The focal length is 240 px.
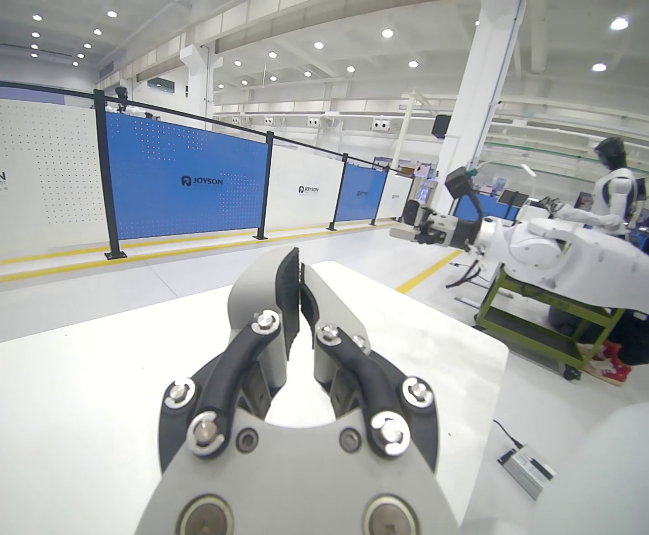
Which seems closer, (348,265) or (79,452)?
(79,452)

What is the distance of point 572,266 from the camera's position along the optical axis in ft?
1.148

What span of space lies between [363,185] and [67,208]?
3.665 meters

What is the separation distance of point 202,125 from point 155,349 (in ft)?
7.826

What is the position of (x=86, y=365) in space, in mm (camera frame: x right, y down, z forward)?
(-333, 143, 345)

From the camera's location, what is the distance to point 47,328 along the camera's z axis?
1088mm

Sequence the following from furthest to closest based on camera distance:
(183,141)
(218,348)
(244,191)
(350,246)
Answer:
(350,246) → (244,191) → (183,141) → (218,348)

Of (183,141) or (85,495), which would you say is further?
(183,141)

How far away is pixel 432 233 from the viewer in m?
0.459

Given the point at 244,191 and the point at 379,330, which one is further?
the point at 244,191

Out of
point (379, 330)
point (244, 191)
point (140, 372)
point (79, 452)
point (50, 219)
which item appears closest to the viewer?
point (79, 452)

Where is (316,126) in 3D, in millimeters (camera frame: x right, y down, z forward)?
(247, -3788, 6287)

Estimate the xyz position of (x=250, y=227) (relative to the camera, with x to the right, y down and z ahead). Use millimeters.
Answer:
(-636, -480, 2726)

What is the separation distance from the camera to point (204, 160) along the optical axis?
6.781 ft

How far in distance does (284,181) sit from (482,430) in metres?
2.832

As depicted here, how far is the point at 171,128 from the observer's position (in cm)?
179.9

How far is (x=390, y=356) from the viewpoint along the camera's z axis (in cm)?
48.8

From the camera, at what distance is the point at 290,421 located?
32.6cm

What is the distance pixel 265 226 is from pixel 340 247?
952 mm

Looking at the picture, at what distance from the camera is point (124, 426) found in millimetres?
279

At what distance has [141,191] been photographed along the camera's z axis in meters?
1.810

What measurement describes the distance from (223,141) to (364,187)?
2527mm

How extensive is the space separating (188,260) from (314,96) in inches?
247.45
